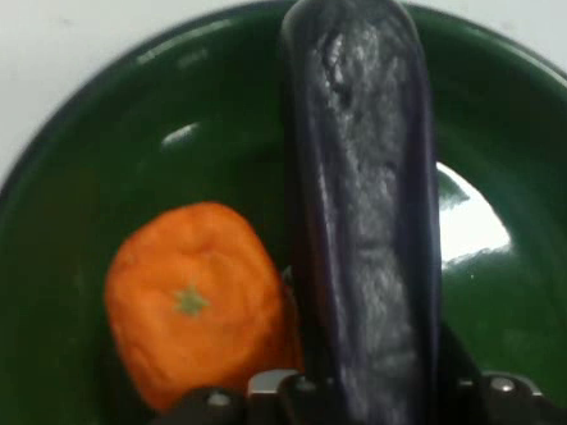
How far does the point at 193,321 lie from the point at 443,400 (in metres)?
0.08

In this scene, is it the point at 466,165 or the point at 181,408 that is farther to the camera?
the point at 466,165

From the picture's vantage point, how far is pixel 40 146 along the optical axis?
9.60 inches

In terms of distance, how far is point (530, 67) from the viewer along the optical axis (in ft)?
0.85

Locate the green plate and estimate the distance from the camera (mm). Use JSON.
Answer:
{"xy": [26, 339], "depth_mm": 237}

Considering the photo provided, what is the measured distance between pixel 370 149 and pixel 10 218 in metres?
0.13

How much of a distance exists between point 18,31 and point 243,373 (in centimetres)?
16.6

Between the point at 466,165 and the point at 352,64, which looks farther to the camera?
the point at 466,165

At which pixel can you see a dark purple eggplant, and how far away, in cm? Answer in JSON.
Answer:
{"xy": [366, 224], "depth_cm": 16.3}

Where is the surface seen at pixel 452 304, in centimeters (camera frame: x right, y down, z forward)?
(5.6, 3.1, 26.1)

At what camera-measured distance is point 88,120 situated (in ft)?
0.83

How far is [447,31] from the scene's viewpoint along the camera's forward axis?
0.26m

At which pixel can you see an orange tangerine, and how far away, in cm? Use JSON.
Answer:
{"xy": [200, 301], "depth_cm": 21.2}

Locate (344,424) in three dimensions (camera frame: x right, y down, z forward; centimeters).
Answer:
(0.9, 3.3, 12.1)

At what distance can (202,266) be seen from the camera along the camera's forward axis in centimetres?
21.5

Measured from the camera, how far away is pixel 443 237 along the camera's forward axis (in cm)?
26.8

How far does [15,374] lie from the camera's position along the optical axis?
0.757 feet

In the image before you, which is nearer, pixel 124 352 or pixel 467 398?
pixel 467 398

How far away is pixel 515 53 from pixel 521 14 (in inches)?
1.96

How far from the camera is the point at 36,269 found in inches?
9.62
